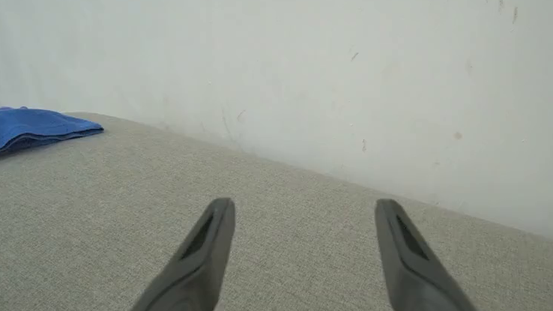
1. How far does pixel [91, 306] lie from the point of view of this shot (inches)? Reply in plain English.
Roughly 10.0 inches.
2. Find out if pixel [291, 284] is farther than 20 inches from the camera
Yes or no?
No.
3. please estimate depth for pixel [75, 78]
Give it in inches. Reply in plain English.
33.6 inches or so.
